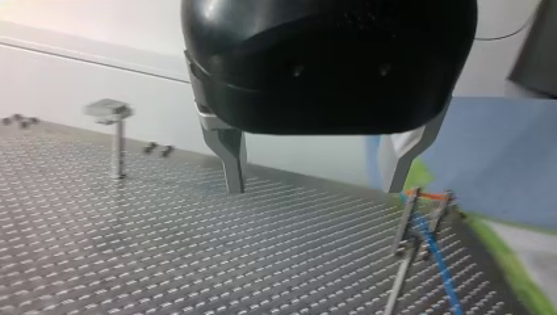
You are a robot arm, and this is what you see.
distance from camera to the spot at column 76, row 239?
43.0 cm
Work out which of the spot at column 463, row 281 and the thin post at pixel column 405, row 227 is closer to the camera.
the thin post at pixel column 405, row 227
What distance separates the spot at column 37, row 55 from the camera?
114.2 cm
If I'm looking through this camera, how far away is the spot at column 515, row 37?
121.9 cm
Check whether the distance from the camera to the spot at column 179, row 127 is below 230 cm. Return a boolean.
true
